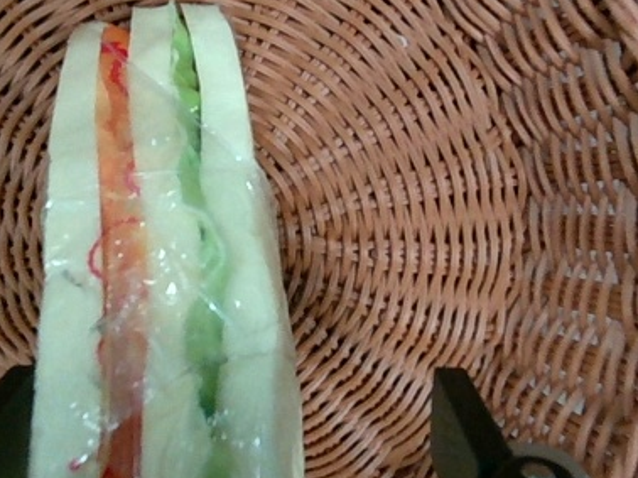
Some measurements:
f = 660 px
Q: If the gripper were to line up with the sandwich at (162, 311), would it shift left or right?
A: Easy: left.
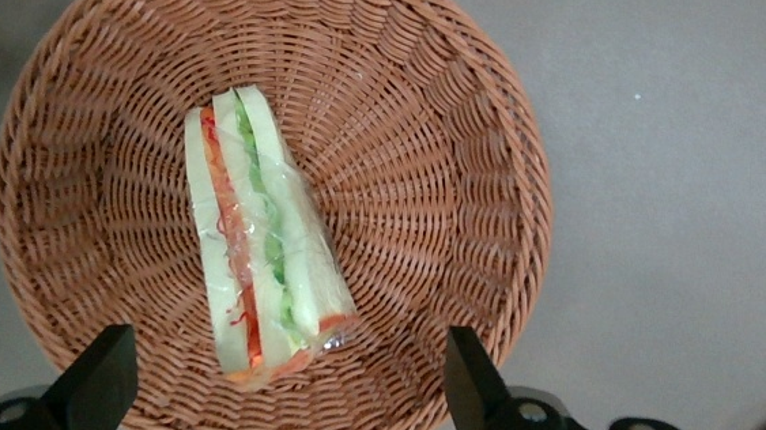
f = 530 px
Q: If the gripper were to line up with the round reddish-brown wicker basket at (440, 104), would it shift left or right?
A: Easy: right.
